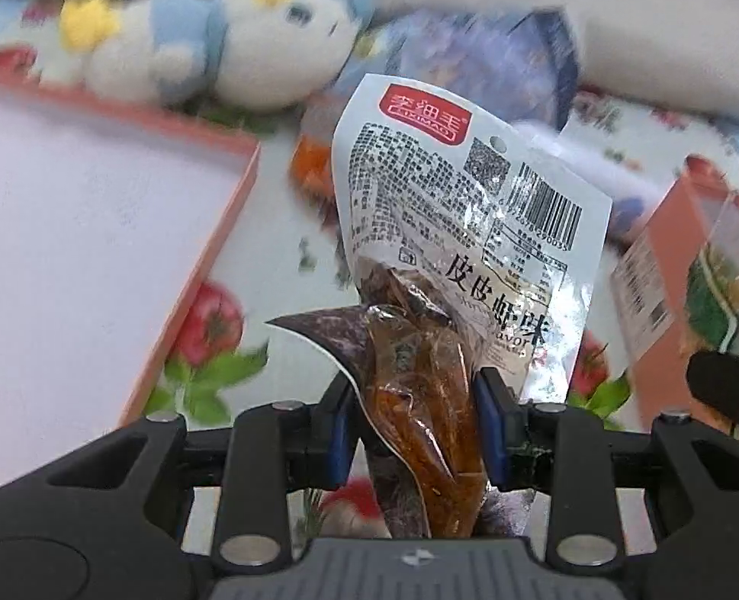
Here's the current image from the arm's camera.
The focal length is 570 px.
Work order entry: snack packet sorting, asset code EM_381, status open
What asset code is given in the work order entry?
The asset code given is EM_381.
Is the floral sheet at pixel (284, 258) less than 24 inches away from where the picture was taken? Return a boolean.
true
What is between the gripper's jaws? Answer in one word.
Packet
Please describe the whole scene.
A black gripper has its jaws around a shiny snack packet with a red logo and Chinese writing. Below it is a white surface printed with red fruit or flowers and green leaves. A white tray or box with a pinkish-orange rim is on the left, an orange box is on the right, and a plush toy and a blue-purple bag are at the back.
Range to the point at (86, 251)? No need to be exact. Tell me briefly.
The point at (86, 251) sits about 14 inches away.
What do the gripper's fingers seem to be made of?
They seem to be made mostly of black plastic.
